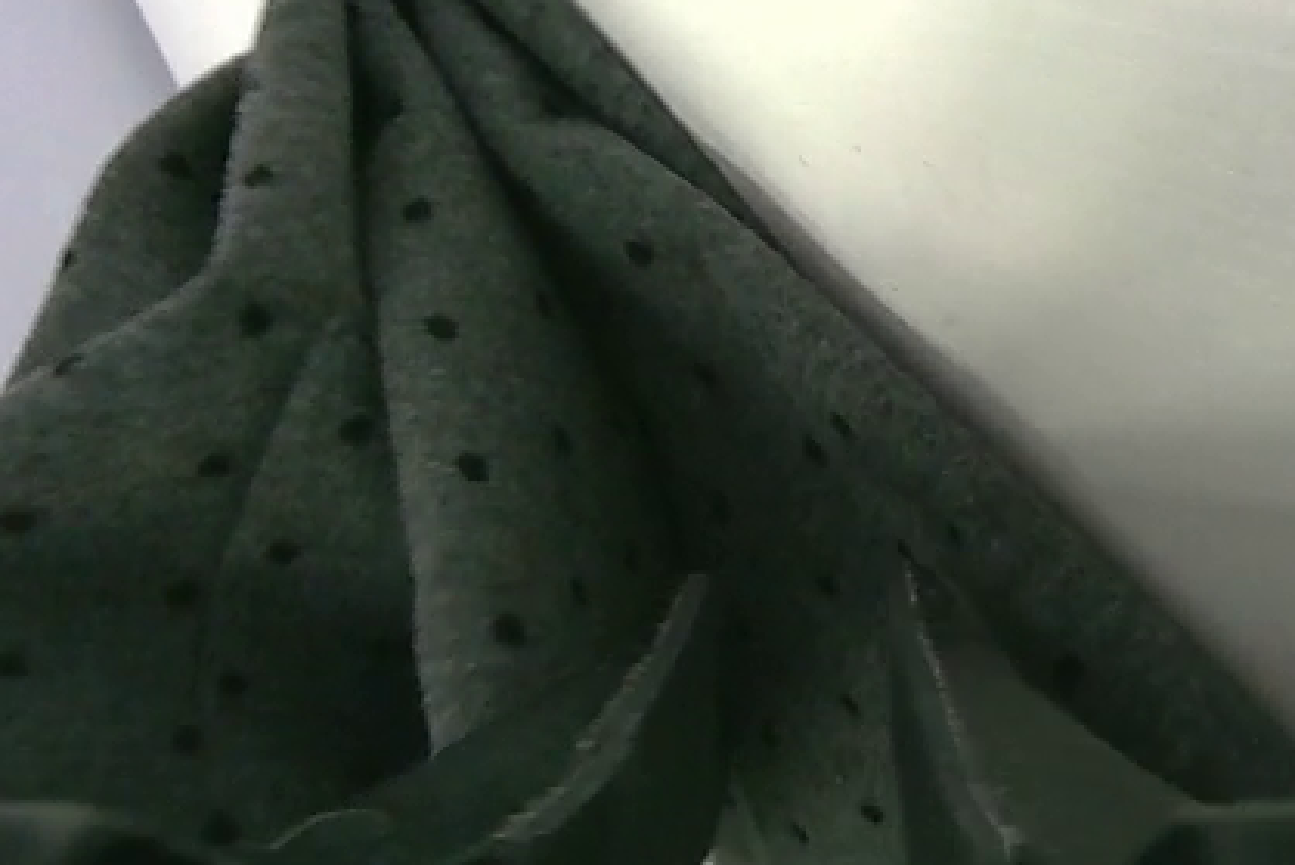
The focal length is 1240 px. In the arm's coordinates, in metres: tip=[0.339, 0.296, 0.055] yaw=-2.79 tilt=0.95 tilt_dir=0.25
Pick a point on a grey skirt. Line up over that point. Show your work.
Grey skirt: pixel (370, 395)
Going straight down, the gripper lands at: (909, 526)
Offset right in the image: about -0.057 m
Offset up in the image: about 0.006 m
Image right, in the arm's axes = (cos(yaw), sin(yaw)) = (cos(-2.79), sin(-2.79)) = (-0.939, -0.344)
Image up, in the arm's axes = (-sin(yaw), cos(yaw)) = (0.344, -0.939)
Move = offset right * image right + offset up * image up = -0.057 * (-0.939, -0.344) + 0.006 * (0.344, -0.939) = (0.056, 0.014) m
Target = tip + move = (0.339, 0.296) + (0.056, 0.014) = (0.395, 0.310) m
Distance to move = sqrt(0.056^2 + 0.014^2) = 0.058 m
Lined up before moving (within 0.02 m)? 0.058 >= 0.02, so no
